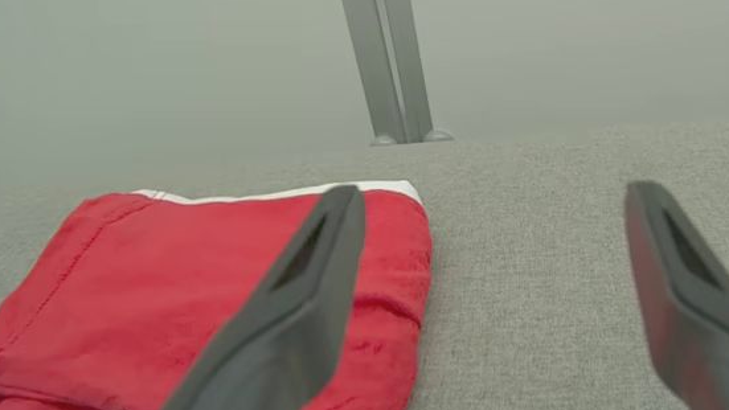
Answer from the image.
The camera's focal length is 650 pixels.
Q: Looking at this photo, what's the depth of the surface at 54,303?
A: 0.285 m
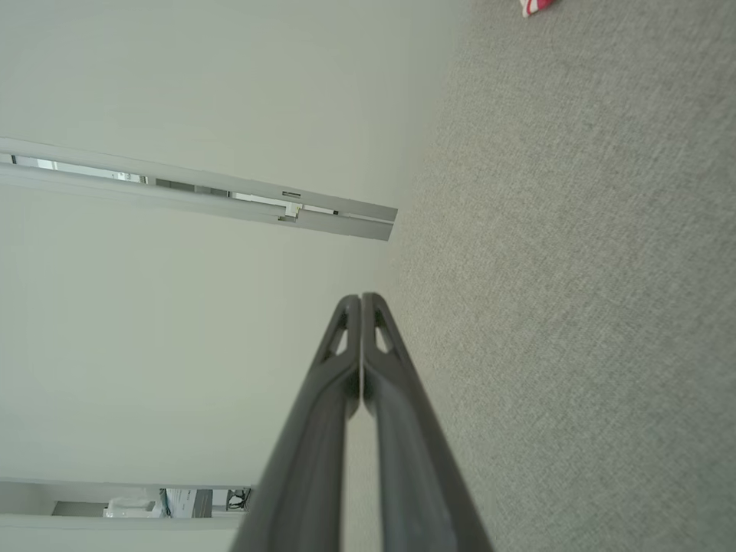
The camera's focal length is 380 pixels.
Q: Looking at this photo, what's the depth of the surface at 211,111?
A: 0.640 m
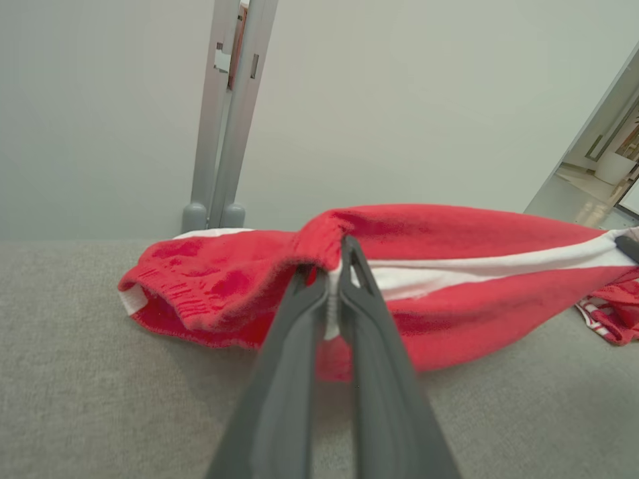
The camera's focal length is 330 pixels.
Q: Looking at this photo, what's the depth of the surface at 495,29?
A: 0.598 m
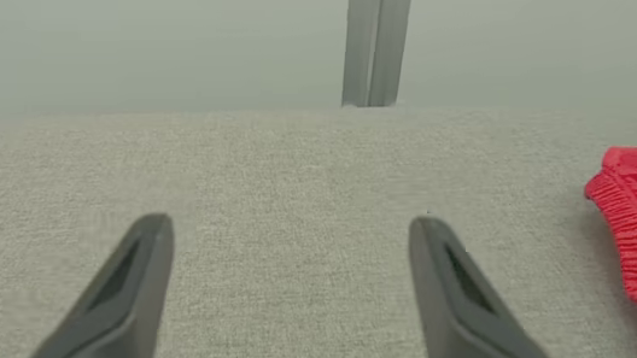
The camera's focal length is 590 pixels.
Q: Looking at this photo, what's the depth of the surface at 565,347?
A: 0.252 m
